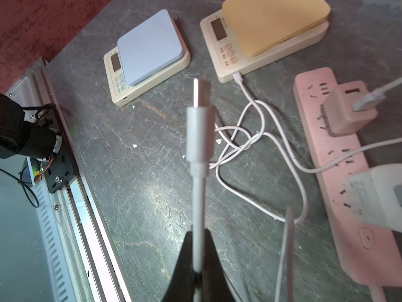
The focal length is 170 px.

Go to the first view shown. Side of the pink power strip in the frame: right.
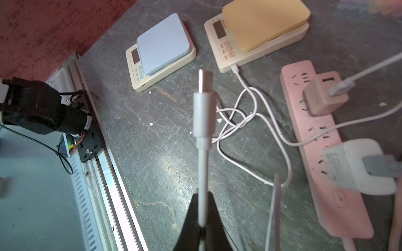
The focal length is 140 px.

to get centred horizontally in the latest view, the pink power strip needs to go left.
